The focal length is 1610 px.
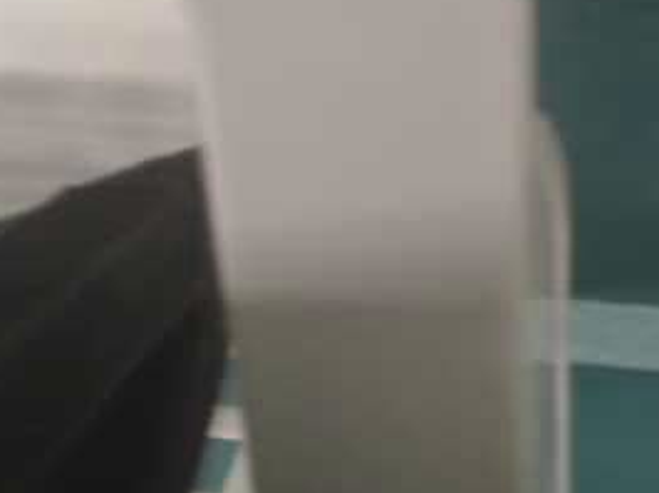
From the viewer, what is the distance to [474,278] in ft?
0.263

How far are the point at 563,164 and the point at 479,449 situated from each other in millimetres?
139

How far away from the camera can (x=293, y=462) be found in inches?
3.50

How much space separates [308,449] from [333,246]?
13 millimetres

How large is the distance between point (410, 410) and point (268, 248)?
0.039 ft

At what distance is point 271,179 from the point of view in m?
0.080

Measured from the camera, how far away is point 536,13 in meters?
0.210

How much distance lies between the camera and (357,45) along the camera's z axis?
74 mm

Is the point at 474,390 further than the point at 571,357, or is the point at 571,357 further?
the point at 571,357

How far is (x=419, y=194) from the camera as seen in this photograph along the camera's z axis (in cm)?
7.8

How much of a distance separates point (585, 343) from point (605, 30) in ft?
0.170

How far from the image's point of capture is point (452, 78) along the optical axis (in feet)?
0.243

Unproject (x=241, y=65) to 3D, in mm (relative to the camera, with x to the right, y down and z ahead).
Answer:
(-4, -9, 76)

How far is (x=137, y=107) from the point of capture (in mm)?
233

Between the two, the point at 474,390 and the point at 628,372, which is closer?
the point at 474,390

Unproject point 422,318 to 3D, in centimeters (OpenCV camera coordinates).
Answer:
(0.5, 0.4, 8.2)

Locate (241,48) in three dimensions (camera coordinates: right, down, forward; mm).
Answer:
(-4, -9, 76)

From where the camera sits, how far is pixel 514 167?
76mm
